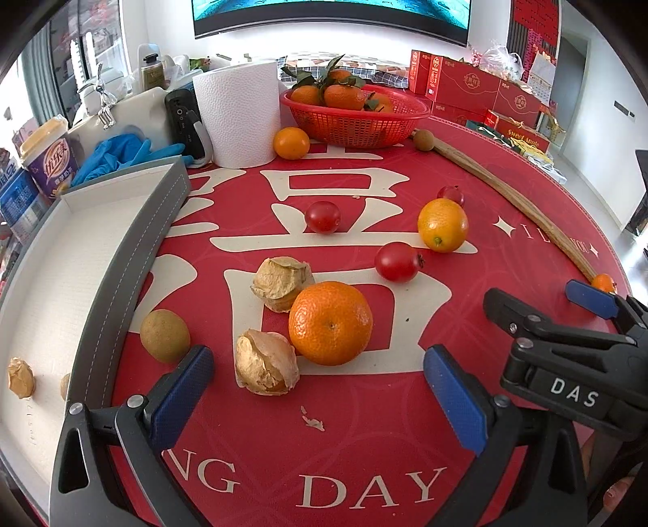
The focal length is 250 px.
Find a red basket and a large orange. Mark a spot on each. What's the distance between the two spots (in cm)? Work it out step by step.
Red basket: at (354, 129), depth ≈ 19.9 cm
Large orange: at (331, 319), depth ≈ 9.2 cm
Gap in the image plane ≈ 15.4 cm
Depth gap = 19.9 - 9.2 = 10.7 cm
Straight-line distance = √(gap in the image plane² + depth gap²) = √(15.4² + 10.7²) = 18.8 cm
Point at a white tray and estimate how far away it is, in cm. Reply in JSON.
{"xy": [140, 213], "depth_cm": 12.4}
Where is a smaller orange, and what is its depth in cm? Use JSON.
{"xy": [291, 143], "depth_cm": 19.6}
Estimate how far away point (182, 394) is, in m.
0.075
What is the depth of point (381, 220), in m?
0.166
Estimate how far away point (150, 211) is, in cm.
13.6
